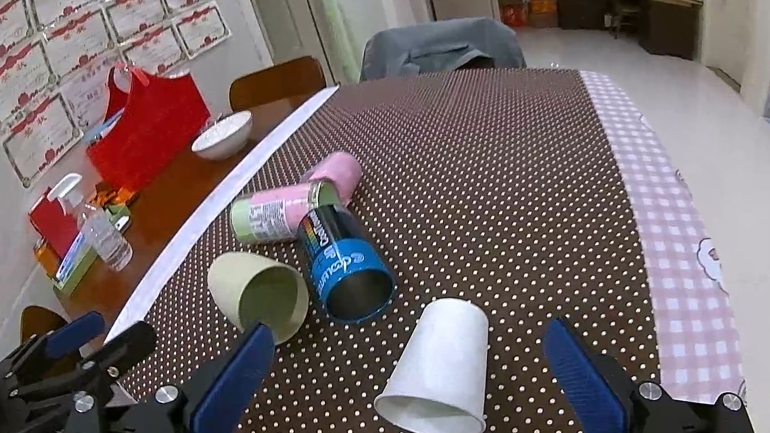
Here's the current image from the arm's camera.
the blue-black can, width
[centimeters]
Roughly 6.3 centimeters.

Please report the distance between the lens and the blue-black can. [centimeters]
It's about 27.7 centimeters away.

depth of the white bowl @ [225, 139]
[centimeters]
66.6 centimeters or so.

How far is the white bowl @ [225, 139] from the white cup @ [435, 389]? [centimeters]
My estimate is 70.9 centimeters.

